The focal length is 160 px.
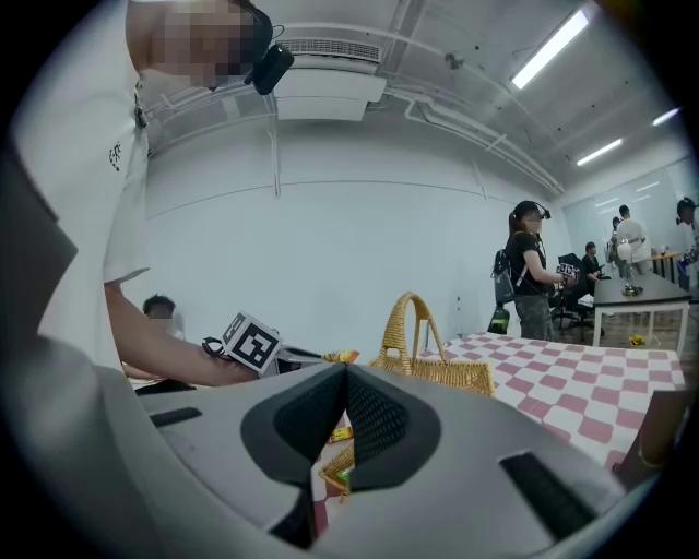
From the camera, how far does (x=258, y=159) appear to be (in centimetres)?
127.8

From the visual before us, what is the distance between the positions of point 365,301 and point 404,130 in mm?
2202

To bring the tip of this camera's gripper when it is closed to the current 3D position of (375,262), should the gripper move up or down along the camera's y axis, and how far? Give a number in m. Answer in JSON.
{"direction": "up", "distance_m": 0.175}

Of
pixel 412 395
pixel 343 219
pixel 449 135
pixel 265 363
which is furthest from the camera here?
pixel 449 135

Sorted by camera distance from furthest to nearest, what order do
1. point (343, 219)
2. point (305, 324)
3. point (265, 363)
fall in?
point (343, 219) → point (305, 324) → point (265, 363)

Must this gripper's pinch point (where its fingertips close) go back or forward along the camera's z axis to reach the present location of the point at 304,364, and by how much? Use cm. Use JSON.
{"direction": "forward", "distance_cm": 15.6}

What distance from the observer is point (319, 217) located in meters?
1.324

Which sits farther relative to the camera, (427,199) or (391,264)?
(427,199)

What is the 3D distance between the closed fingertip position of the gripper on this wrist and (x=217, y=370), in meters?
0.233

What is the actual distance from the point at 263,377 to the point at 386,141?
7.407ft

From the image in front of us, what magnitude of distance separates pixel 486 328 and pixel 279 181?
2676 mm

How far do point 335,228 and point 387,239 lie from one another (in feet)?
1.501

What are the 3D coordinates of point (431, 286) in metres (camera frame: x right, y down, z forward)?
(0.771, 0.090, 1.451)

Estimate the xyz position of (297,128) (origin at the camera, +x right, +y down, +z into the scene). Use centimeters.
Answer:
(-56.6, -161.4, 137.8)

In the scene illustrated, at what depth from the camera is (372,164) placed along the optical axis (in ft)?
4.879

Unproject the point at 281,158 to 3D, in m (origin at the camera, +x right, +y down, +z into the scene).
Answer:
(-0.662, -1.141, 1.320)

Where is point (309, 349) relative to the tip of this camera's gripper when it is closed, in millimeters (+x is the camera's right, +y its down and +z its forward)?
(-307, 516, 1096)

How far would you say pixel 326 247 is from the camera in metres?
1.308

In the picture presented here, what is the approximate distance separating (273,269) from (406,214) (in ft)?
4.248

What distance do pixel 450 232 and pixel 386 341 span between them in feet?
6.036

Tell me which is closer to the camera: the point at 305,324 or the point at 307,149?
the point at 305,324

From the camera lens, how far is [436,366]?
0.243 m

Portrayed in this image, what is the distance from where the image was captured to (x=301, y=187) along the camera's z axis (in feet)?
4.353

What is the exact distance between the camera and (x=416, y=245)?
1.465 meters

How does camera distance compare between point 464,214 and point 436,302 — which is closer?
point 436,302

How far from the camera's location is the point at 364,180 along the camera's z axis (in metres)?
1.443

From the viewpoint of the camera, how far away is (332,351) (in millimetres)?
1236
